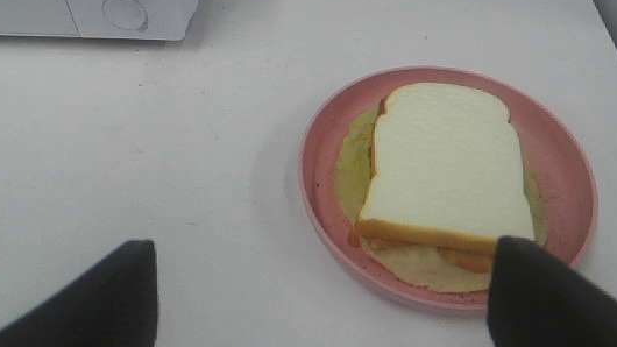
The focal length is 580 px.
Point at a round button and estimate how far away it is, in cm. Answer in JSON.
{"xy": [123, 12], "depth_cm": 49.6}
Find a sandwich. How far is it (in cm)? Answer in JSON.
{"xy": [434, 179], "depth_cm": 37.3}
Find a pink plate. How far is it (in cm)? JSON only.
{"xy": [564, 174], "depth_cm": 42.0}
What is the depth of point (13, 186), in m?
0.426
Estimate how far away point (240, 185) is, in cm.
43.0
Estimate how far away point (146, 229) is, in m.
0.403
